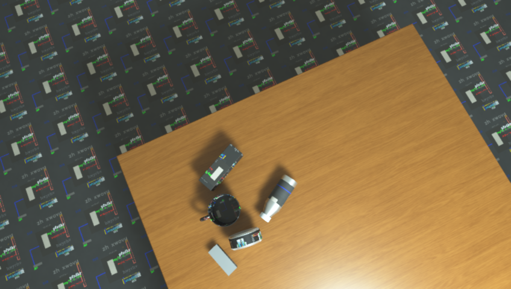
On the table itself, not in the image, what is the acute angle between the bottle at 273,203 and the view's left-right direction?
55 deg
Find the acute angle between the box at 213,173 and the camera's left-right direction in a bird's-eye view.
50 deg
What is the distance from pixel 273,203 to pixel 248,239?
0.11 m
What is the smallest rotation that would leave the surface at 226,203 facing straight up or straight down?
0 deg
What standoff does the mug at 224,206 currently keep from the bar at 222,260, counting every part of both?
0.05 m
